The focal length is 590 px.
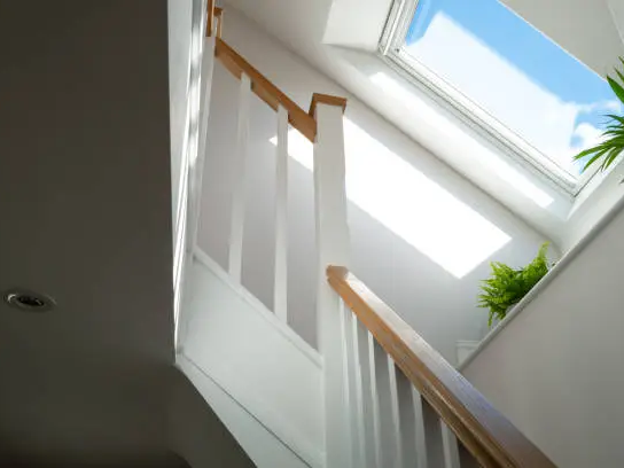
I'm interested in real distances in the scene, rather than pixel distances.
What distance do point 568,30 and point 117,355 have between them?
2566 millimetres

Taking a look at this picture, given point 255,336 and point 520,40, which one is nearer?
point 255,336

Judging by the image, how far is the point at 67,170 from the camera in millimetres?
1003

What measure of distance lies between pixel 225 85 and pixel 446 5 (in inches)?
55.4

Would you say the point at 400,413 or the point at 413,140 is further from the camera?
the point at 413,140

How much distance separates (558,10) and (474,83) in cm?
81

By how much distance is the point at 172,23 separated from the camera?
2.70ft

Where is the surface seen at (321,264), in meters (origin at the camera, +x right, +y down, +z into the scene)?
(0.03, 0.10, 1.87)

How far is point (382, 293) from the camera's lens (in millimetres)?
3289

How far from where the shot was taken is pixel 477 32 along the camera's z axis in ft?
11.7

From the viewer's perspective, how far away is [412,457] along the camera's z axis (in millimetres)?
1128

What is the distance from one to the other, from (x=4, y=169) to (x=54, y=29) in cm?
33

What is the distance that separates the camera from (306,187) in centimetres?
341

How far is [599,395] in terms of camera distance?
176 centimetres

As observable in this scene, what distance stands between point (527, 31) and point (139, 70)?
3073 millimetres

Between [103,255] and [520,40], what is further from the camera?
[520,40]

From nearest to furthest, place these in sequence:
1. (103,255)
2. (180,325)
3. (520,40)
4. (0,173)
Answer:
(0,173), (103,255), (180,325), (520,40)

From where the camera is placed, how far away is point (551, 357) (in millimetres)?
2012

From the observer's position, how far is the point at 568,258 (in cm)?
196

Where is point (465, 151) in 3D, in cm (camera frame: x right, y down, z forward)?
(91, -49, 353)

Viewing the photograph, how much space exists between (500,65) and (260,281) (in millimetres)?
1939

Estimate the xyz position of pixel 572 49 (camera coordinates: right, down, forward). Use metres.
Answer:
(1.30, -0.92, 2.97)

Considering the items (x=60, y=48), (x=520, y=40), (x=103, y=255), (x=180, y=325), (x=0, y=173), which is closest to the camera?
(x=60, y=48)
